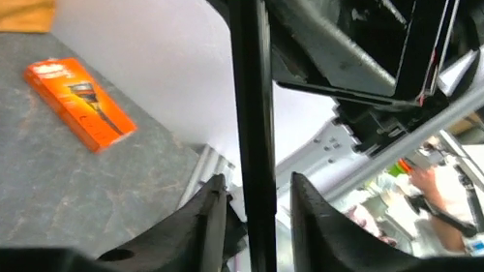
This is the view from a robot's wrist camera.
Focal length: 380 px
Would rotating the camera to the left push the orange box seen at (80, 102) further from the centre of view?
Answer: No
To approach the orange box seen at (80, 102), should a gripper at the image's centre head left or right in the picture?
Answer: Left
